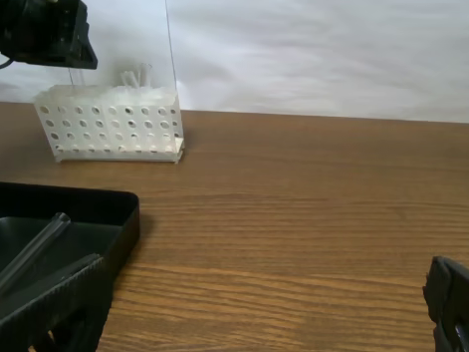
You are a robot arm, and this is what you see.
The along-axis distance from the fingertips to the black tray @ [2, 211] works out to 22 centimetres.
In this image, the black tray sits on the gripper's left.
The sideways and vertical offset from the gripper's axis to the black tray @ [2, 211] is 30 centimetres left and 13 centimetres down.
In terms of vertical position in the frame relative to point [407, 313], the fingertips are further up.
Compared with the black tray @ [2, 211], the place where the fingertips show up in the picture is lower.
